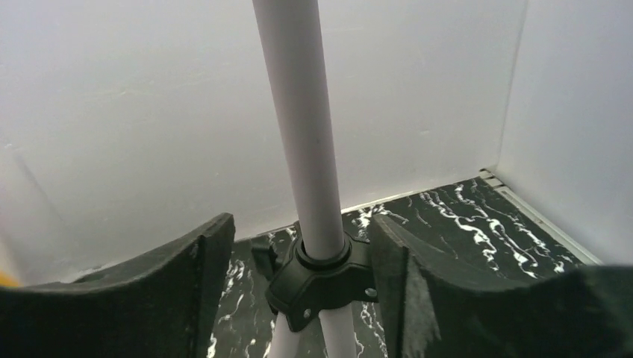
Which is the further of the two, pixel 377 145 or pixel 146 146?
pixel 377 145

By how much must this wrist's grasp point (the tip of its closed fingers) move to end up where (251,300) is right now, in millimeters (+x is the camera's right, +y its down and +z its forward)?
(-89, 157, 325)

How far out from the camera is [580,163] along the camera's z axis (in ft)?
1.57

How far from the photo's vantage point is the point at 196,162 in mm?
515

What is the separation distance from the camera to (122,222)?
0.54 m

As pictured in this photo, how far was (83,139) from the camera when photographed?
0.46 meters

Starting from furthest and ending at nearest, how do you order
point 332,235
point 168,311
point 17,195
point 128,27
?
point 17,195, point 128,27, point 332,235, point 168,311

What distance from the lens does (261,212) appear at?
58.9cm

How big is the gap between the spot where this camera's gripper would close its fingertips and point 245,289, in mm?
388

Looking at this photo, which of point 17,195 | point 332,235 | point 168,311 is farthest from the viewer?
point 17,195

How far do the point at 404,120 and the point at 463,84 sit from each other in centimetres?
11.8

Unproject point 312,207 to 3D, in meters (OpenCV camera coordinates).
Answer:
(-0.002, 0.010, 0.130)

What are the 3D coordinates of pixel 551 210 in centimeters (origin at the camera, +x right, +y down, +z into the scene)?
(40.5, 4.9, 55.4)

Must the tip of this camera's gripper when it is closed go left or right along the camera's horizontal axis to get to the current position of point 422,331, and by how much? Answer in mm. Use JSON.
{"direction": "right", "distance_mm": 33}

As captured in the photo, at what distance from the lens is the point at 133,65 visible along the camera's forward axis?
42.6 cm

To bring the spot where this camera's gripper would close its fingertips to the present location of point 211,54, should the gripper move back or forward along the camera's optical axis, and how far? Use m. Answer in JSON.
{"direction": "forward", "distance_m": 0.292}

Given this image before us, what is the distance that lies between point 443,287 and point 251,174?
50.1 cm

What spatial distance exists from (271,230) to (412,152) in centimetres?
29.9

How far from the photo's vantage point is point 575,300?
0.120 feet

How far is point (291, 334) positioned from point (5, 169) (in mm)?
532

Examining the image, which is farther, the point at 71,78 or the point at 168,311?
the point at 71,78

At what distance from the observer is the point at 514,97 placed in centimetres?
57.5

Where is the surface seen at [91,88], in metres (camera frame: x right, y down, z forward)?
(-0.302, -0.126, 0.429)

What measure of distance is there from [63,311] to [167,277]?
0.03 m

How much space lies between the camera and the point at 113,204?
1.695ft

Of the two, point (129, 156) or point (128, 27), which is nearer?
point (128, 27)

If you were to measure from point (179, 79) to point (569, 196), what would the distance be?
62.2cm
